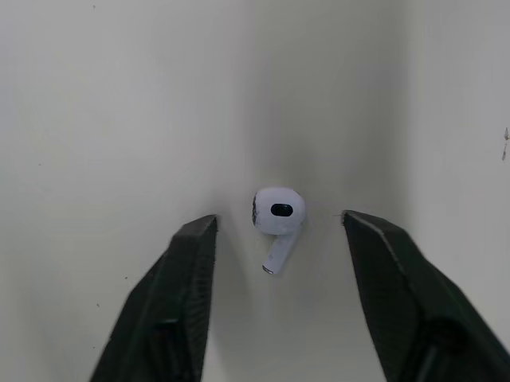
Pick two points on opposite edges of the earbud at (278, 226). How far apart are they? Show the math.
True size ≈ 2.8 cm
Edge pixels: (278, 188), (278, 270)
Apparent size = 270 − 188 = 82 px
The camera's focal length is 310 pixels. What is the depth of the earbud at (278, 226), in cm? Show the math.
Distance = focal length × true size ÷ apparent size = 310 × 2.8 ÷ 82 = 10.6 cm
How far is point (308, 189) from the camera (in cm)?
10.0
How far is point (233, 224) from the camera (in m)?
0.101
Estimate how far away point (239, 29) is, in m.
0.089
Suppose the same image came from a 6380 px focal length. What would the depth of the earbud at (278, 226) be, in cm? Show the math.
Distance = focal length × true size ÷ apparent size = 6380 × 2.8 ÷ 82 = 217.9 cm
